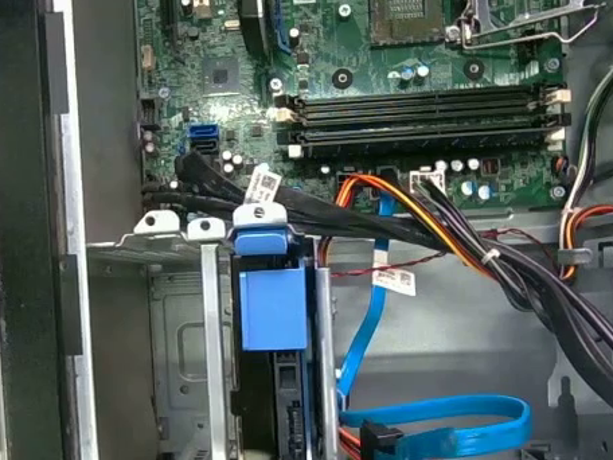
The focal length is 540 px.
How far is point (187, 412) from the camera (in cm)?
33.5
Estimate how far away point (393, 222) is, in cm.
26.0
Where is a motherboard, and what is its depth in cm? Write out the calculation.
Pixel: (371, 46)
Edge pixels: (140, 87), (563, 87)
Size in the image = 563 - 140 = 423 px
Physical size: about 24.0 cm
Distance = focal length * physical size / size in the image = 540 * 24.0 / 423 = 30.6 cm
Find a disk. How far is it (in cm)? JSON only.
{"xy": [273, 308], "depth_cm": 17.5}
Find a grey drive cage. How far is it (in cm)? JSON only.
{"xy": [176, 370], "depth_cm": 33.5}
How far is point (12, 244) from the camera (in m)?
0.164
